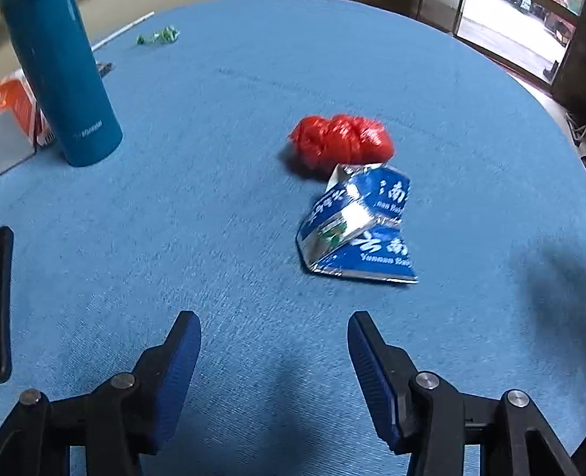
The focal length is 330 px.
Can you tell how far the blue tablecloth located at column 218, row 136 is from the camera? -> About 29.6 centimeters from the camera.
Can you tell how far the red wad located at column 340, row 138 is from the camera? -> About 23.7 centimeters from the camera.
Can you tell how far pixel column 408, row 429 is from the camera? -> About 6.6 centimeters from the camera.
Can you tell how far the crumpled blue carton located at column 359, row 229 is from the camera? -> About 21.1 centimeters from the camera.
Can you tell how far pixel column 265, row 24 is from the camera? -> About 47.3 centimeters from the camera.
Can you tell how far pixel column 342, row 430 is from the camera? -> About 16.4 centimeters from the camera.
